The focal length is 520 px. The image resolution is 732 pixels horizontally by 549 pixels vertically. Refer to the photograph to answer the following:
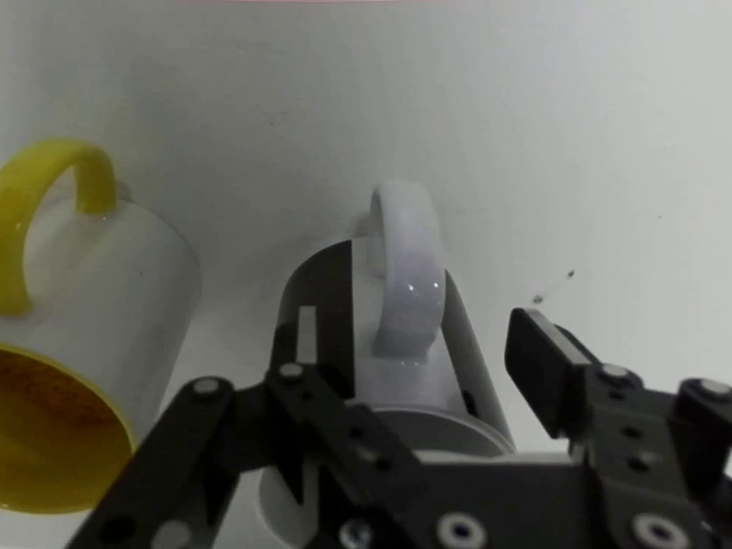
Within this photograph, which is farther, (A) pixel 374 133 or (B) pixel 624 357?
(B) pixel 624 357

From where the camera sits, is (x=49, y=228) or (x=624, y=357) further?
(x=624, y=357)

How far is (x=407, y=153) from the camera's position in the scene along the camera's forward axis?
0.689ft

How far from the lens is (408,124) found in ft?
0.668

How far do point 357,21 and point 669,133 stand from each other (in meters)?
0.128

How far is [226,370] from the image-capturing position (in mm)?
269

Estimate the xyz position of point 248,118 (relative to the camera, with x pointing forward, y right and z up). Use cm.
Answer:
(19.8, -4.5, 6.0)

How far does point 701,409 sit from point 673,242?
0.472 ft

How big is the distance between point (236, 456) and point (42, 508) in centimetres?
11.4

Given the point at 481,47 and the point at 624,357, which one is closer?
the point at 481,47

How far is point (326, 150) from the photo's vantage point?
207mm

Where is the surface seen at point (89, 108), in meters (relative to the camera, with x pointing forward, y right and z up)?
(0.191, -0.106, 0.064)

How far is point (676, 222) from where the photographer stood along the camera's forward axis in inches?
9.27

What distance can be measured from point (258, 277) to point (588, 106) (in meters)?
0.151

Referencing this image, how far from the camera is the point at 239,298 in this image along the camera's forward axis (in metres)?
0.244

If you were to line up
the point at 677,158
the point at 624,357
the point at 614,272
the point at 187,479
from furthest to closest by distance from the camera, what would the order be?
the point at 624,357 > the point at 614,272 > the point at 677,158 > the point at 187,479

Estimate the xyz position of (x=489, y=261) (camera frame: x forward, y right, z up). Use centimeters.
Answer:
(24.1, 5.5, 0.6)

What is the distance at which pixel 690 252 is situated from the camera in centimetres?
24.4

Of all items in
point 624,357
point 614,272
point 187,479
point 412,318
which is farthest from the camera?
point 624,357

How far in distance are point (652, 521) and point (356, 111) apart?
0.163 m

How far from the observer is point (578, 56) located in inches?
7.66

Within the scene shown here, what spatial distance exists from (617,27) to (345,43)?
3.70 inches

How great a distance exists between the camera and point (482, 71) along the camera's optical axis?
19.5cm
